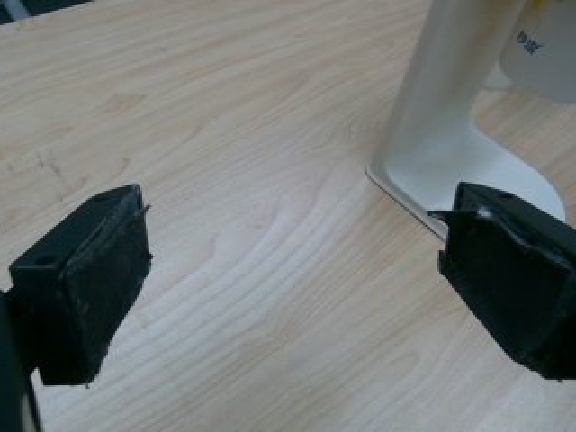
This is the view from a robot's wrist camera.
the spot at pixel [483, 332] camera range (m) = 0.233
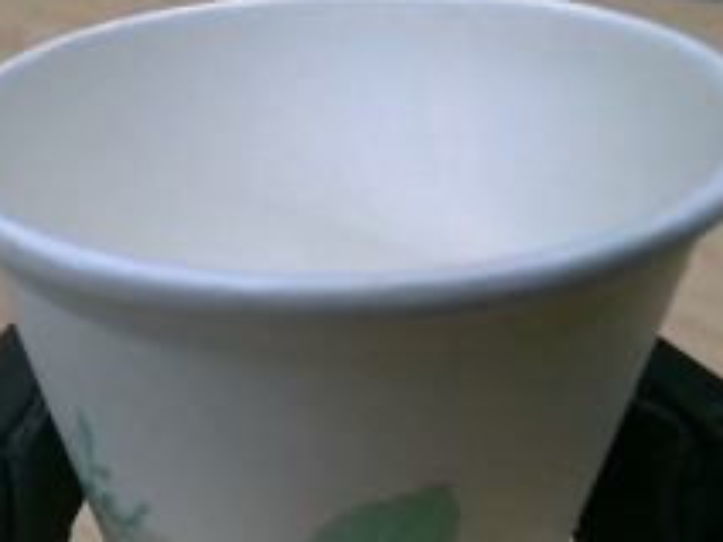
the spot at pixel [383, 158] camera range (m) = 0.095
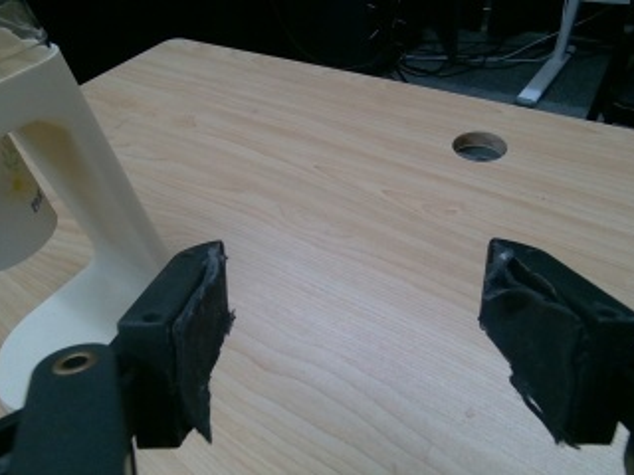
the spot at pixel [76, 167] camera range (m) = 0.225
